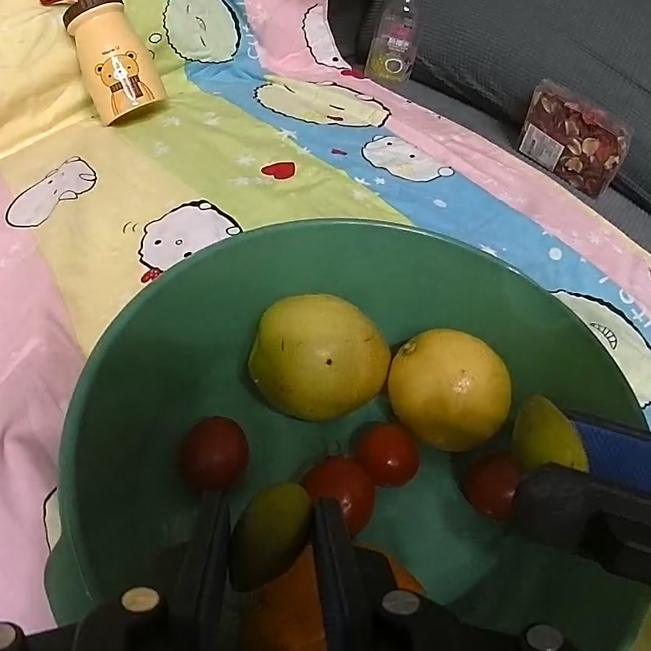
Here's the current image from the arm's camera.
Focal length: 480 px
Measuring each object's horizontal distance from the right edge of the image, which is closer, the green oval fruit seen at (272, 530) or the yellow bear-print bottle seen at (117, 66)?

the green oval fruit

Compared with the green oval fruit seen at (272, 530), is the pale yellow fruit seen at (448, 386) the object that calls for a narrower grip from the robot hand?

no

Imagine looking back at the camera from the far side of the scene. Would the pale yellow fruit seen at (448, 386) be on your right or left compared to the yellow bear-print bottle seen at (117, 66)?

left

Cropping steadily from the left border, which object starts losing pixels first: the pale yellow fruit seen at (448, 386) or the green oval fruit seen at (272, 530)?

the green oval fruit

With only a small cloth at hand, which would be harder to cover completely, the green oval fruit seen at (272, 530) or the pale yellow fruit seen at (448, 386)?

the pale yellow fruit

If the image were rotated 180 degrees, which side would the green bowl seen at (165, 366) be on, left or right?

right

